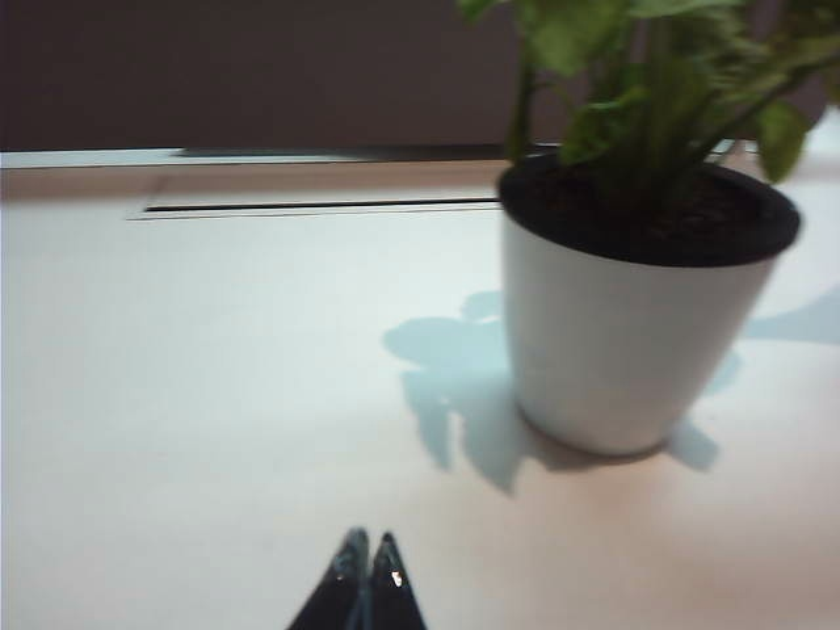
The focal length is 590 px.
1. Vertically, in the tool's frame, how far is it from the tool tip's line to the plant?
The up/down move of the end effector in its own frame that lines it up with the plant is 5.2 centimeters up.
2. Forward gap along the tool axis between gripper tips and the plant?
The plant lies ahead of the gripper tips, along the gripper axis, by 15.8 centimeters.
3. I'm aiming for the plant: left or right from here?
Compared with the jaws, the plant is off to the right.
